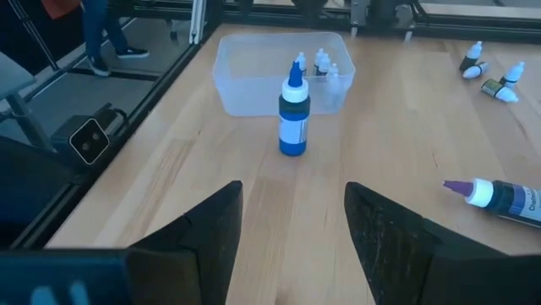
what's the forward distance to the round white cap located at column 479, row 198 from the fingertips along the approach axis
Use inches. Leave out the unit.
5.5
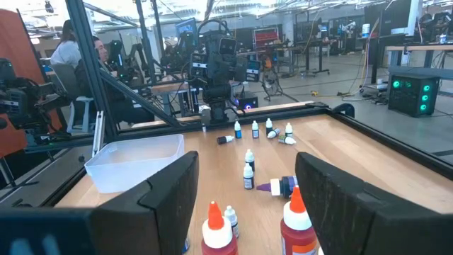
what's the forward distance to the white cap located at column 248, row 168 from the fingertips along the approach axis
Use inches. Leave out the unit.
10.4
